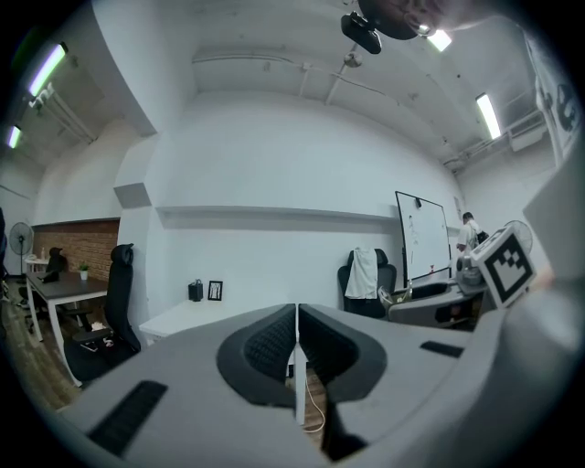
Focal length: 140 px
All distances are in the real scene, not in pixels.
The direct distance between pixel (204, 197) and pixel (305, 237) works out to 90 centimetres.
The range from the camera to pixel (331, 296) is 117 centimetres.
Looking through the camera, pixel (204, 197) is about 94 centimetres away.
The distance between the lens and pixel (346, 209) is 117 centimetres.
The distance between the lens and pixel (356, 141) is 137 centimetres.
Pixel (279, 149) has a depth from the camera of 113 centimetres.
The scene depth at pixel (356, 305) is 104 centimetres.
The camera is separated from pixel (305, 237) by 122 centimetres.
